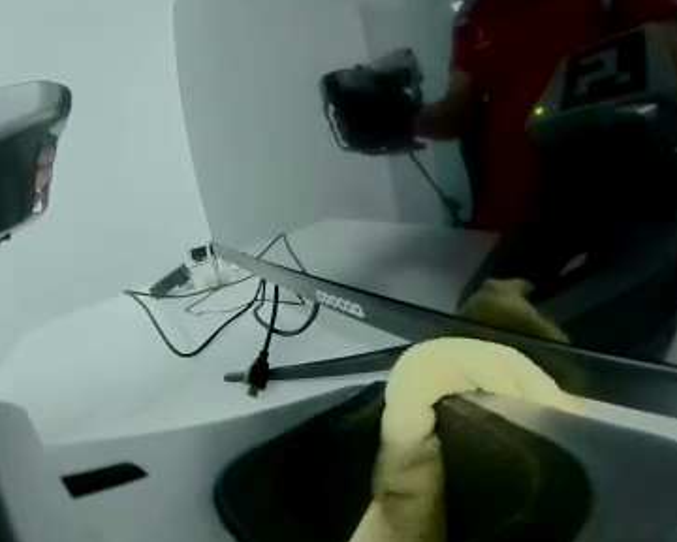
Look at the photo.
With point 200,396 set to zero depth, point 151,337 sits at 6.3 inches.
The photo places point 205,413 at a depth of 11.7 inches.
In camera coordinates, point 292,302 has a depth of 18.9 inches.
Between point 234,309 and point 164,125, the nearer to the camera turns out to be point 234,309.
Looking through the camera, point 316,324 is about 15.8 inches away.
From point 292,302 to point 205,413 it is 8.7 inches.
